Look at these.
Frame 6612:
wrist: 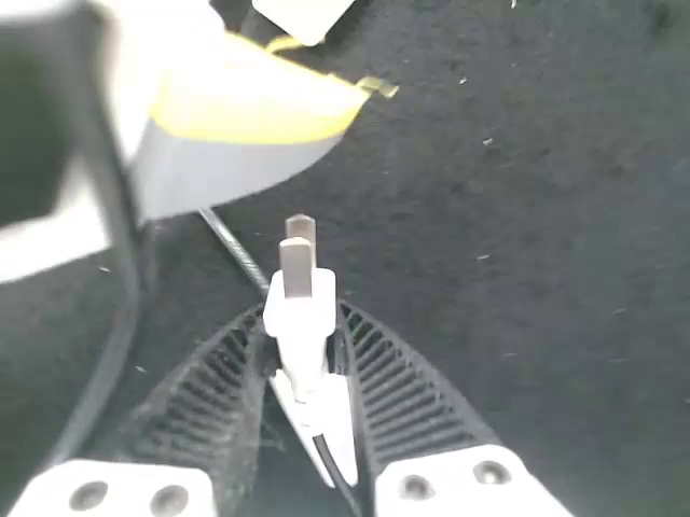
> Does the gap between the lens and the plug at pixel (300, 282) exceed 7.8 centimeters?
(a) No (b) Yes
b
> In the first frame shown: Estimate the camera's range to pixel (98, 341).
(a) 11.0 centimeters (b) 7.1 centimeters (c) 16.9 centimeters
c
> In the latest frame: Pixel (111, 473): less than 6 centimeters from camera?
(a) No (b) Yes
a
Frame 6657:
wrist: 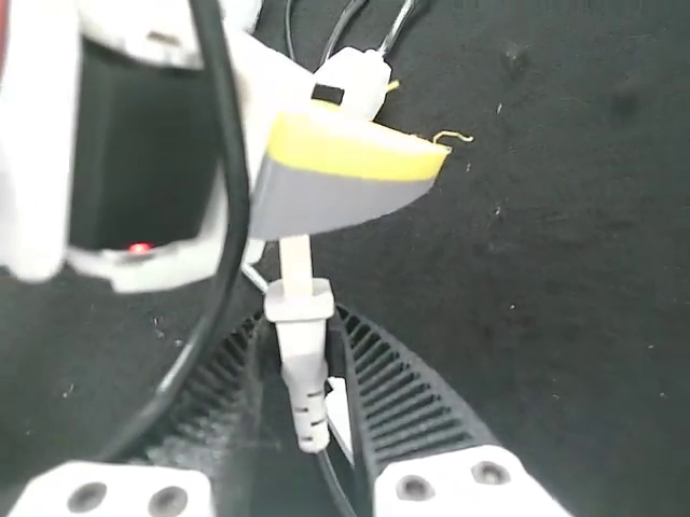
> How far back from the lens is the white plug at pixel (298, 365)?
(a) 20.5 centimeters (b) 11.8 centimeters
b
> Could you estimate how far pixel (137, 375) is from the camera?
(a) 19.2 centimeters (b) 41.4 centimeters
a
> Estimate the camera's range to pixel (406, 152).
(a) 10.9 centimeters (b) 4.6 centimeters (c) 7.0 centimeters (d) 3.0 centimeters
a
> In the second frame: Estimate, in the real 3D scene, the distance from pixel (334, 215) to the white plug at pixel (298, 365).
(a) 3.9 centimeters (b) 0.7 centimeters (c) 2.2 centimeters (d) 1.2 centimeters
a
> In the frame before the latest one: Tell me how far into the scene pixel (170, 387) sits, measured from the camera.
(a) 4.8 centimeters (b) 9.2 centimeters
b
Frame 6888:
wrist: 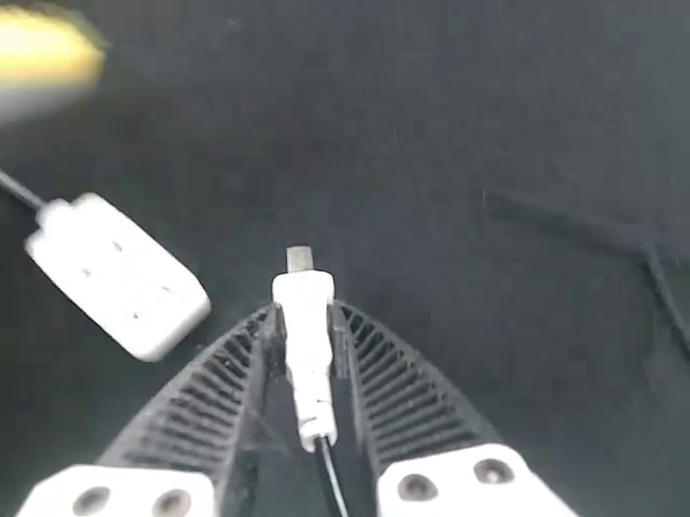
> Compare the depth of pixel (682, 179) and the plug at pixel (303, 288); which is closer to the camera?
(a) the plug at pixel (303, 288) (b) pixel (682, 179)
a
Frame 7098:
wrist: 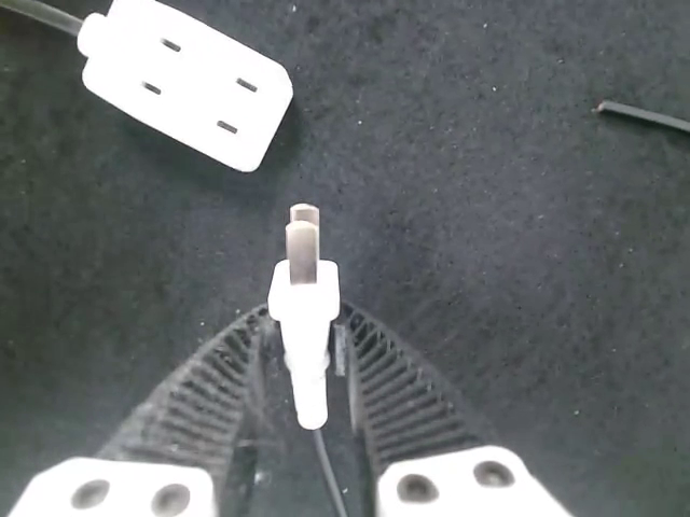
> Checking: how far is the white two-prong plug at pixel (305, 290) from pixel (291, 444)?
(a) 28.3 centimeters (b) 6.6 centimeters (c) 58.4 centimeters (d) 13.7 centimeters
b
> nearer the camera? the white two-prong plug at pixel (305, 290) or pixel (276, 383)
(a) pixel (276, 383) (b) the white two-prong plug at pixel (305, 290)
b
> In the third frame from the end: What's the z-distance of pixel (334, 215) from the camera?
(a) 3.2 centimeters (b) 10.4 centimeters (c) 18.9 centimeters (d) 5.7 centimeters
b
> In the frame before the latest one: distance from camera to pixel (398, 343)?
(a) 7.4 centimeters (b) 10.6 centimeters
b
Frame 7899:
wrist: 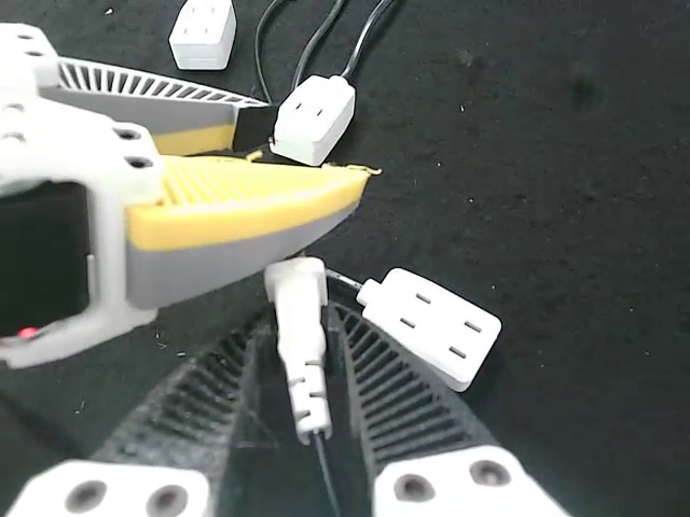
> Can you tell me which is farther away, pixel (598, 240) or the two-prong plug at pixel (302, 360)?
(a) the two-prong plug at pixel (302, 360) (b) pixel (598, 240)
b
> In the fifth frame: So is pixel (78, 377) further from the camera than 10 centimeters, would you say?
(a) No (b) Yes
b
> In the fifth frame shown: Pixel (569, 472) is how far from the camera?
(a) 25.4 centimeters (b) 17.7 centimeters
b
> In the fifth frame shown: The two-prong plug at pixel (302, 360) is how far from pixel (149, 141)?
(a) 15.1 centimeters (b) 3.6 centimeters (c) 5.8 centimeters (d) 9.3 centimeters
c
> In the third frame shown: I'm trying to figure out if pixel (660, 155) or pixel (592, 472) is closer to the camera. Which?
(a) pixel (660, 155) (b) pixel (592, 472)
b
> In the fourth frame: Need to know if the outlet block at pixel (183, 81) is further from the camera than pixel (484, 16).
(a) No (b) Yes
a
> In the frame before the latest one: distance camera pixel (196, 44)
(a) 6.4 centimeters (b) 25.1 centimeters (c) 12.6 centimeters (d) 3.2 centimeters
c
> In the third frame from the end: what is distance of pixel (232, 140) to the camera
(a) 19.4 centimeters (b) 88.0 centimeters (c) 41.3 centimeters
a
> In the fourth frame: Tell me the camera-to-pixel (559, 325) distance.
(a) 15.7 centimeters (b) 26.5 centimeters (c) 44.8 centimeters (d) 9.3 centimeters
a
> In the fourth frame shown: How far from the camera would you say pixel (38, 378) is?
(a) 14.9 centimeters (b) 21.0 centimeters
a
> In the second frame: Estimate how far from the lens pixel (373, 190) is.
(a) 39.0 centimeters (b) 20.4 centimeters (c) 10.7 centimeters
c
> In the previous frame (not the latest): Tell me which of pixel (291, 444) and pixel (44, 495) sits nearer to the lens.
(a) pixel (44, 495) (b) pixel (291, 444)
a
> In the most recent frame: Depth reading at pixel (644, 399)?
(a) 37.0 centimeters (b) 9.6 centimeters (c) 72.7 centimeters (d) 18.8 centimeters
d
